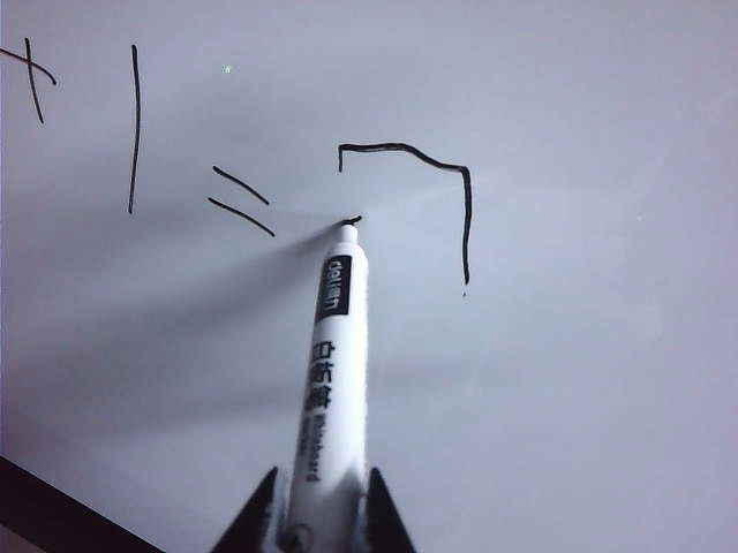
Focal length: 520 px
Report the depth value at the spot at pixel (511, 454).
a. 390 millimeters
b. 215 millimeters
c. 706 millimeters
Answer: b.
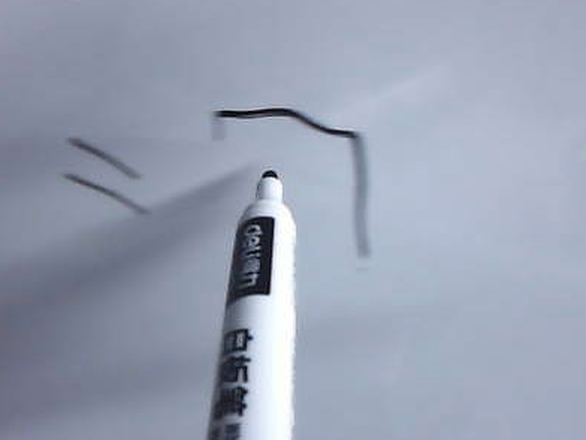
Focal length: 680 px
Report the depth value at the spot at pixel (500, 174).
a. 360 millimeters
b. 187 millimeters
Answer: b.
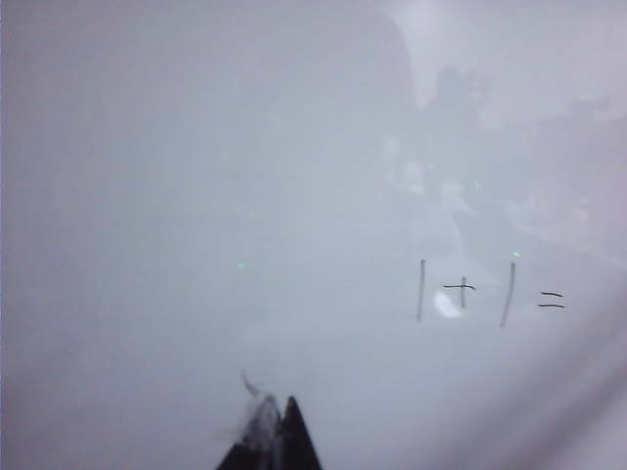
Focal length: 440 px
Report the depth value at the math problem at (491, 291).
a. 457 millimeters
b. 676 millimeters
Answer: a.
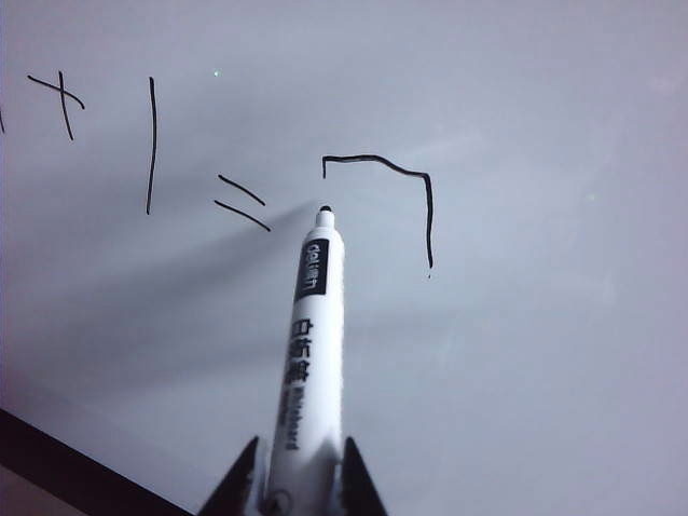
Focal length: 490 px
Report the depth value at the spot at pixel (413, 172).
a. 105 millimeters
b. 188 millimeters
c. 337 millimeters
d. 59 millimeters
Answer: b.
